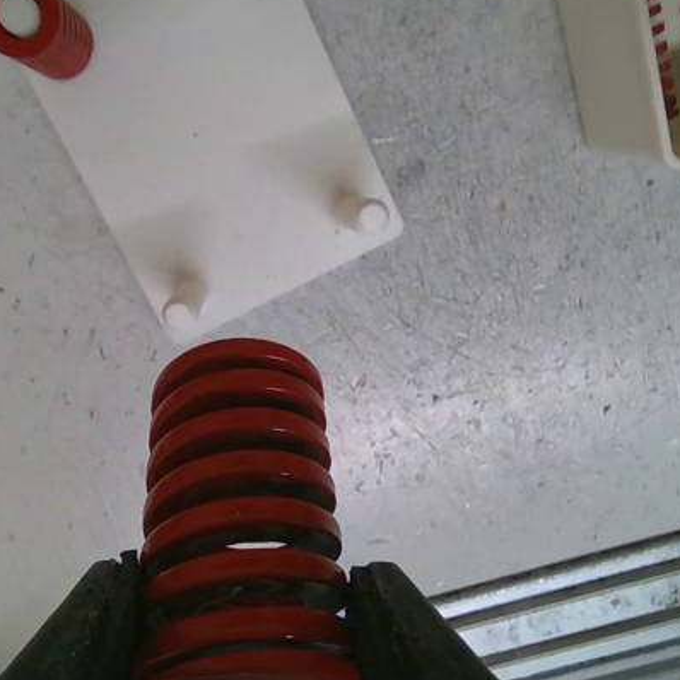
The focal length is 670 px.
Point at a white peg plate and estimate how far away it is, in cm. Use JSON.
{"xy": [205, 118], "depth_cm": 29.0}
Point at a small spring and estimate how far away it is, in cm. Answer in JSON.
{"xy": [35, 24], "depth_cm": 22.9}
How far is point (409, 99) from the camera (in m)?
0.30
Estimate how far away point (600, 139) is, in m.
0.28
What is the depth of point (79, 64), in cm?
27.2
